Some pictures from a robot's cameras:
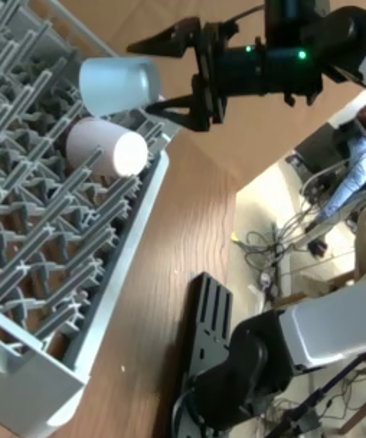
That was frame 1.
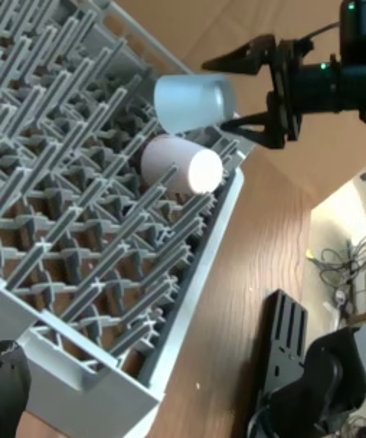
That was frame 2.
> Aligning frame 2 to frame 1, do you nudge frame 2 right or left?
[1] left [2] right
1
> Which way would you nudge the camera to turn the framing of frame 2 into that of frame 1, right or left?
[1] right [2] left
1
